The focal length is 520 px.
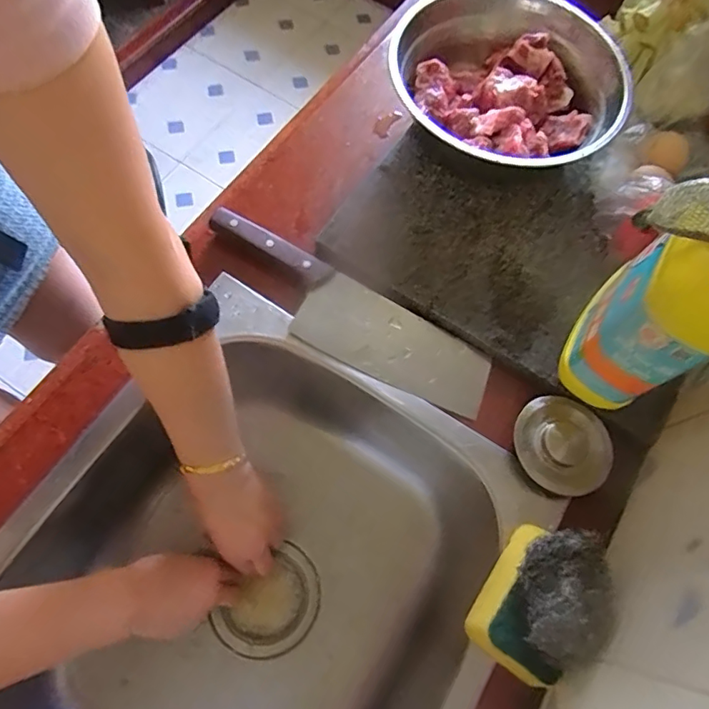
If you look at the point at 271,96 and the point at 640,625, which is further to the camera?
the point at 271,96

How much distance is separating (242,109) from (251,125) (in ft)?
0.176

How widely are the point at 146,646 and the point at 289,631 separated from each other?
13.8 centimetres

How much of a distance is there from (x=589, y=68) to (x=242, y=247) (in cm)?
39.7

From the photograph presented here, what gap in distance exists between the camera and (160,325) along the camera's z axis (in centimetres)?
32.4

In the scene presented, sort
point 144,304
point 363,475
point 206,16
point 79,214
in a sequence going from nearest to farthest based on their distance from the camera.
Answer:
1. point 79,214
2. point 144,304
3. point 363,475
4. point 206,16

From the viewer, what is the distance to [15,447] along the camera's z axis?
1.365 ft

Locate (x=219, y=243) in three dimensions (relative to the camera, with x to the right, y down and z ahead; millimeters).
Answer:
(-127, -104, 489)

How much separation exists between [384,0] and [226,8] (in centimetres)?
51.3

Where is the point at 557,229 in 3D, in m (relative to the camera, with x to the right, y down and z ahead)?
(0.200, -0.123, 0.515)

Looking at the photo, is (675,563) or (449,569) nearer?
(675,563)

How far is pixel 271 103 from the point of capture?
5.098 feet

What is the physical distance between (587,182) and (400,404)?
30.7 cm

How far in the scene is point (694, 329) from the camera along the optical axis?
299 millimetres

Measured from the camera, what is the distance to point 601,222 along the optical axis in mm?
500

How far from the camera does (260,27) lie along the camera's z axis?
1.657 metres

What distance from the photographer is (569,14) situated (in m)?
0.530

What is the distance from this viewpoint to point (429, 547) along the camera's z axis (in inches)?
21.26

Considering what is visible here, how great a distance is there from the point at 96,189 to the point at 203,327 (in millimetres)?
101

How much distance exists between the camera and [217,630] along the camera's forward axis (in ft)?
1.675

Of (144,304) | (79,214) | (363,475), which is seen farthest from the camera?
(363,475)

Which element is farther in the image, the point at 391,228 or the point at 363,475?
the point at 363,475

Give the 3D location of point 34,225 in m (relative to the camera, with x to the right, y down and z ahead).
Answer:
(-0.358, -0.144, 0.582)
